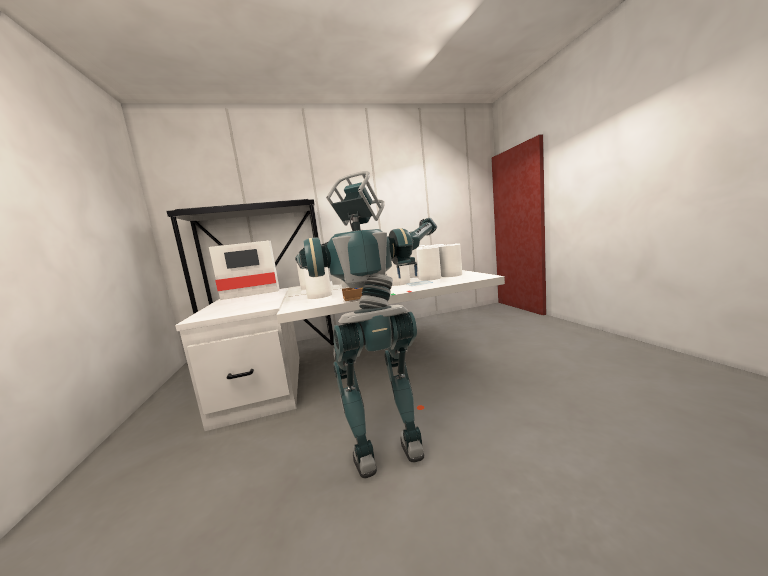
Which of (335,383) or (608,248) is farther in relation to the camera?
(608,248)

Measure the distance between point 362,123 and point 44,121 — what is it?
2.523 m

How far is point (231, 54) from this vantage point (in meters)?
2.190

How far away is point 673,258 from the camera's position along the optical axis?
2.065 m

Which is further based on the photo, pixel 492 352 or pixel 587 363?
pixel 492 352

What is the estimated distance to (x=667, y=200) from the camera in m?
2.046

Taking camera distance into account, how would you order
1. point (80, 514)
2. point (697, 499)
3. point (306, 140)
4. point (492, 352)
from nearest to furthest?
point (697, 499) < point (80, 514) < point (492, 352) < point (306, 140)

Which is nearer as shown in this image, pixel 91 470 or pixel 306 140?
pixel 91 470

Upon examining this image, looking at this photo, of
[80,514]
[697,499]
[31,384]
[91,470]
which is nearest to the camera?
[697,499]

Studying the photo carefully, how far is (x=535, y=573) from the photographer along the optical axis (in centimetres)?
89.3

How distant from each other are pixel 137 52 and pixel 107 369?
89.53 inches

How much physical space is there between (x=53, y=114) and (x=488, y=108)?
13.343 ft

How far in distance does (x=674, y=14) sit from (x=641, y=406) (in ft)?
8.218

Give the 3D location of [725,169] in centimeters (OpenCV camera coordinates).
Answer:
(209.5, -72.7, 174.7)

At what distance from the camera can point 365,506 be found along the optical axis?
118.5 cm

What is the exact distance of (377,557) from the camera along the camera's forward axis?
3.247ft

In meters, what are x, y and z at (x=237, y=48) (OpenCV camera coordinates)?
(-1.098, -1.794, 2.133)

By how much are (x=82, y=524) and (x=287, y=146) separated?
316.4 centimetres

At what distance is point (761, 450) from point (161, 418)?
3336 mm

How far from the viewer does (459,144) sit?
357.6 centimetres

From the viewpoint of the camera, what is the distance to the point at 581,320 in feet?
9.403

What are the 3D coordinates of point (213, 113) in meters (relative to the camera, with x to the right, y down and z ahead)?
(-1.714, -1.754, 2.862)

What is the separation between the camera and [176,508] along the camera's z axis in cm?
128.2
